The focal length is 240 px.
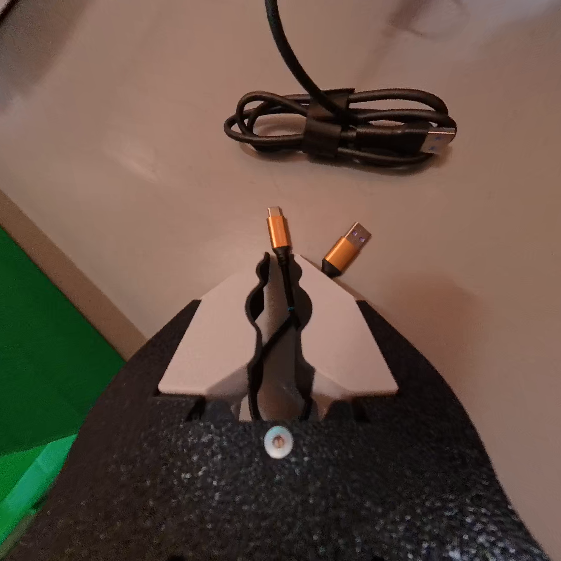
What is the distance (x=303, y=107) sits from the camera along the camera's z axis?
0.442ft

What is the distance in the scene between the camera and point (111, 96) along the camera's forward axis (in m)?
0.18

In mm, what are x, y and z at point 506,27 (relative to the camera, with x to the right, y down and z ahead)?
(131, -147, 137)

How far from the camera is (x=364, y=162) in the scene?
5.84 inches

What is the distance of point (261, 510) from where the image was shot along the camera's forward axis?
4.1 centimetres

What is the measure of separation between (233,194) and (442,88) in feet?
0.47

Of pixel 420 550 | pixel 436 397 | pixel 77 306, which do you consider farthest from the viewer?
pixel 77 306

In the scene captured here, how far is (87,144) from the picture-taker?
186mm

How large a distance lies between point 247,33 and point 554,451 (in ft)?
1.03

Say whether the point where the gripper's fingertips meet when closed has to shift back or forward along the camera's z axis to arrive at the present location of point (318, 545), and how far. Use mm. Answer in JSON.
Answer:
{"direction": "back", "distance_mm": 115}

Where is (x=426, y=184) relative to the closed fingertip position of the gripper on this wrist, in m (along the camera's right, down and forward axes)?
(0.088, -0.043, -0.011)

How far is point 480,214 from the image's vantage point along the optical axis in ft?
0.45

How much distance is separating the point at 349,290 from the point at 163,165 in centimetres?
16.0

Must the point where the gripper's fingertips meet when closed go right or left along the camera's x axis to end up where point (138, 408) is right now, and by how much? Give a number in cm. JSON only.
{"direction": "left", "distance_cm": 3.6}

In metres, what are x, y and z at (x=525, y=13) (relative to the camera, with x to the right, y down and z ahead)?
(0.141, -0.153, 0.135)

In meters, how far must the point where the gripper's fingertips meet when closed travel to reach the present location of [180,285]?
0.07

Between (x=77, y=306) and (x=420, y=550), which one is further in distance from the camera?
(x=77, y=306)

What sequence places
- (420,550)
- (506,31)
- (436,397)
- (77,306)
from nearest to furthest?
(420,550)
(436,397)
(506,31)
(77,306)

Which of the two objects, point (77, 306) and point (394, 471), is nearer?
point (394, 471)

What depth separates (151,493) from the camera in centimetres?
4.3

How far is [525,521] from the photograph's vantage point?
0.12 meters

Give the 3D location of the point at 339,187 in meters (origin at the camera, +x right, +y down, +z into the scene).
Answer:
(0.038, -0.060, 0.151)

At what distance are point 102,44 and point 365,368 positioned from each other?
0.29 m

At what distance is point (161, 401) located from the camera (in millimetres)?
61

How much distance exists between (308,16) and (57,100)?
0.21 m

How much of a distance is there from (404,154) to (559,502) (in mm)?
202

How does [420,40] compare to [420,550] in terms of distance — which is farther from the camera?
[420,40]
